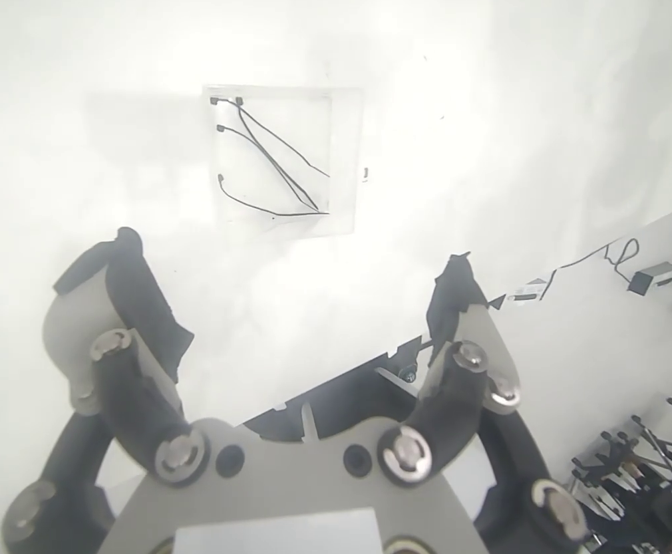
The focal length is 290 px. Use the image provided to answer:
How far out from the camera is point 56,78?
0.138m

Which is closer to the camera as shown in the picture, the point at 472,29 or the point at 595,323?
the point at 472,29

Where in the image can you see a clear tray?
(346, 120)

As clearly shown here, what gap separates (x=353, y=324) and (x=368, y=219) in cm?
11.5

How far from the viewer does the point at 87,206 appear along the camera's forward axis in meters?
0.172

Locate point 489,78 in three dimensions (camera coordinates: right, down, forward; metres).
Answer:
(0.124, -0.165, 0.247)

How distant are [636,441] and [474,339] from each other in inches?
176.13

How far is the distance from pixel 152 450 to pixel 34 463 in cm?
31.3

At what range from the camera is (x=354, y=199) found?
0.819ft

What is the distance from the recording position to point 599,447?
11.017 feet

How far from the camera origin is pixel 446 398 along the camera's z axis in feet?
0.264

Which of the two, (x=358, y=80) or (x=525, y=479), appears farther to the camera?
(x=358, y=80)

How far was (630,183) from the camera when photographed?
387 mm

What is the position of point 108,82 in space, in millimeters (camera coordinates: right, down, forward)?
(-133, -114, 148)

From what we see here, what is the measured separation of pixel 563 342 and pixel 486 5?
7.601ft

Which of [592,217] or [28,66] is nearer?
[28,66]

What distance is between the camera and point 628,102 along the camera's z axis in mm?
322

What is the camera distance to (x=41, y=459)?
245 millimetres
